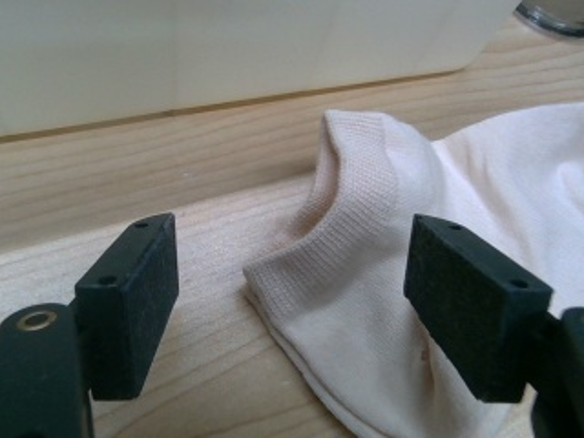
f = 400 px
Roughly how far is the point at [48, 70] from the point at [62, 119] in the actual scene in metres?
=> ~0.02m.
Does the camera see the point at [48, 70] at a greater distance than the point at [207, 68]? Yes or no?
=> No.
the depth at the point at [247, 230] in metres?
=> ~0.14m.
How far does the camera sit from the point at [418, 212] in metres?
=> ~0.12m.
Estimate the camera's range to the point at [407, 385]. Give it in metres.
=> ~0.12m.
